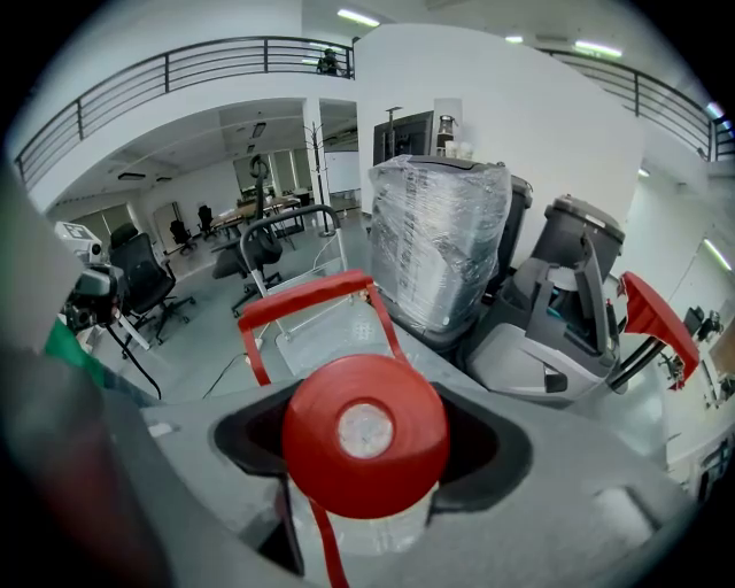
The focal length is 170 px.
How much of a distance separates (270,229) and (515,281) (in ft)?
5.22

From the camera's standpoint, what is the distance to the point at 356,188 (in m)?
3.69

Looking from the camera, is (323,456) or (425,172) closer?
(323,456)

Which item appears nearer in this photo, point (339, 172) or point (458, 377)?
point (458, 377)

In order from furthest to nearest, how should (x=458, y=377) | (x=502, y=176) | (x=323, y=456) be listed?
(x=458, y=377)
(x=502, y=176)
(x=323, y=456)

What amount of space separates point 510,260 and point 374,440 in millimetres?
1678

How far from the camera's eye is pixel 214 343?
1157mm

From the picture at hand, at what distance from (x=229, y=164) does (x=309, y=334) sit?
783.2cm

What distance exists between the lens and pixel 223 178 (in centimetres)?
451.6

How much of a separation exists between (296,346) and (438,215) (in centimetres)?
97.7

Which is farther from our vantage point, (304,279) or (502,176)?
(304,279)

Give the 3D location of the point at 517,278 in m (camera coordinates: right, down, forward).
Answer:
(0.587, -0.081, 0.564)

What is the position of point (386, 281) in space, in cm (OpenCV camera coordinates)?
(10.9, -10.5, 106.9)

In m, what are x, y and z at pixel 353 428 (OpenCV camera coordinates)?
(-0.008, 0.069, 0.080)

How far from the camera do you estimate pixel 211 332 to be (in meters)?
1.25

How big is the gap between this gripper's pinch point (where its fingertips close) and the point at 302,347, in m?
0.94

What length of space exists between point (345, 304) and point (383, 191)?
745 mm

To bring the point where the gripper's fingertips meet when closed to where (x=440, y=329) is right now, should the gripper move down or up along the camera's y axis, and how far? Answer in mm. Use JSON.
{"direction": "down", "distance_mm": 112}

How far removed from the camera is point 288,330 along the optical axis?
0.98 metres

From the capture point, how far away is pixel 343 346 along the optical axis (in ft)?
3.10

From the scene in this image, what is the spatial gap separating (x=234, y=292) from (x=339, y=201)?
327.9 cm

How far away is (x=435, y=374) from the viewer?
0.80 metres

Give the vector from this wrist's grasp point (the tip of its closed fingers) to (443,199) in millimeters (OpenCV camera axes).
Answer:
(299, -442, 487)

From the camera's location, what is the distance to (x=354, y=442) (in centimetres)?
7.7

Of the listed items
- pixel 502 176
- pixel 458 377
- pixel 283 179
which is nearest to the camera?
pixel 502 176

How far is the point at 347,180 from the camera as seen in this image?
345.6 cm

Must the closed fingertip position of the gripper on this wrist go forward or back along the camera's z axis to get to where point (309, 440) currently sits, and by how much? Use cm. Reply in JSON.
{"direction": "back", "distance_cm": 3.0}
